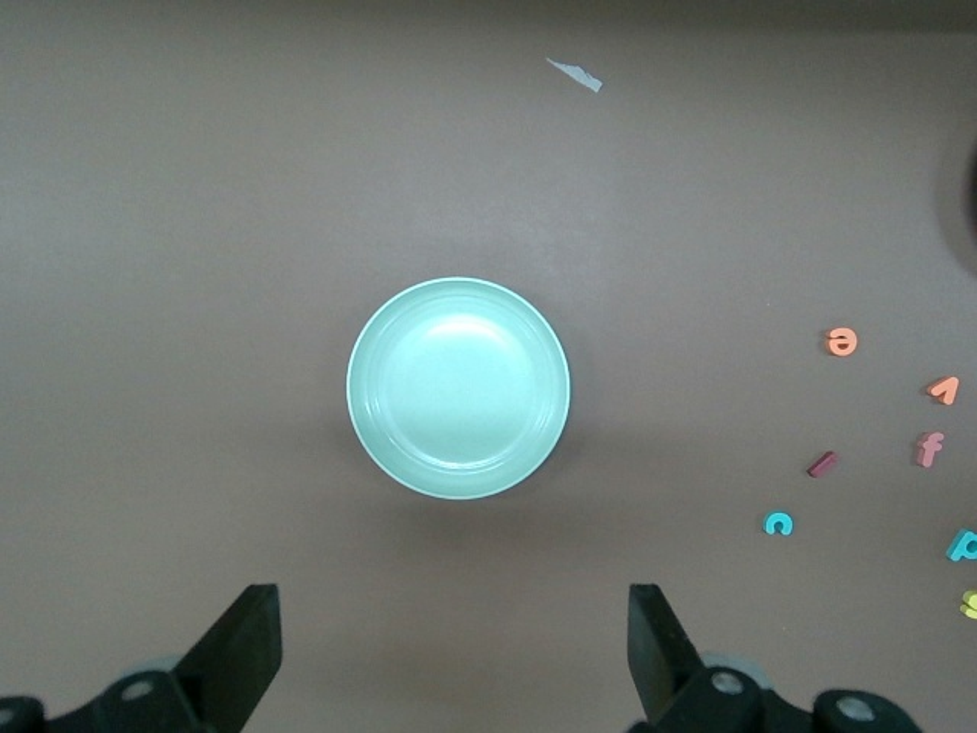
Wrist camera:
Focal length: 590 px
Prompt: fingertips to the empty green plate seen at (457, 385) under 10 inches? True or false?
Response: False.

